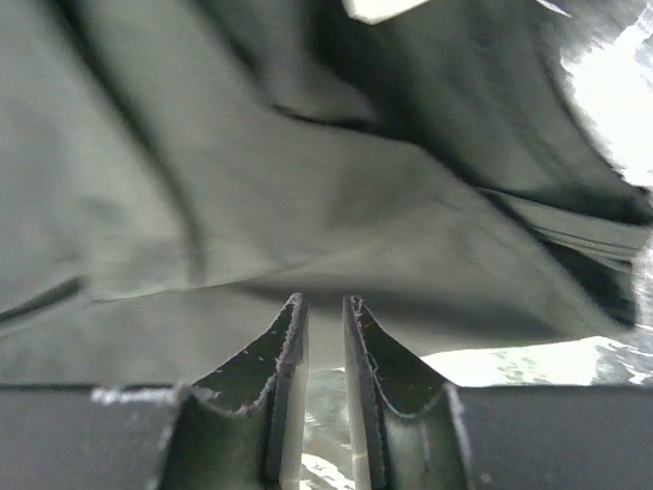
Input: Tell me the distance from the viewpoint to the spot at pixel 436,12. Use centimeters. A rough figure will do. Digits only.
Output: 12
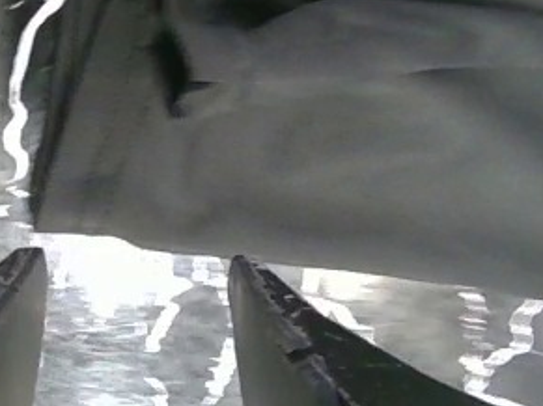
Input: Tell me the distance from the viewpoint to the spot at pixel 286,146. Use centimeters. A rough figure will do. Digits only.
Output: 21
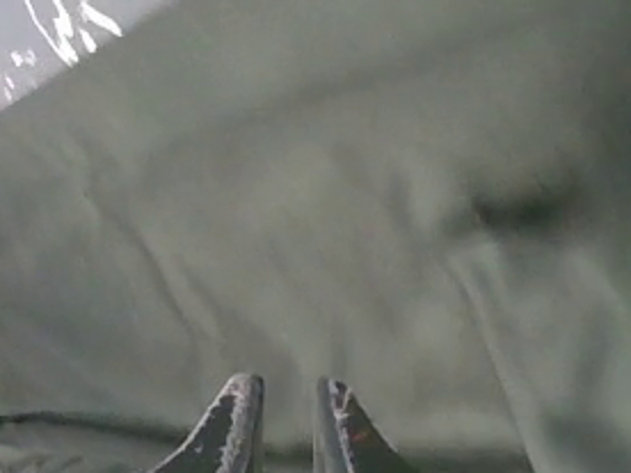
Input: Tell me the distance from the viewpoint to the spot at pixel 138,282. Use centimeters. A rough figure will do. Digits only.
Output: 31
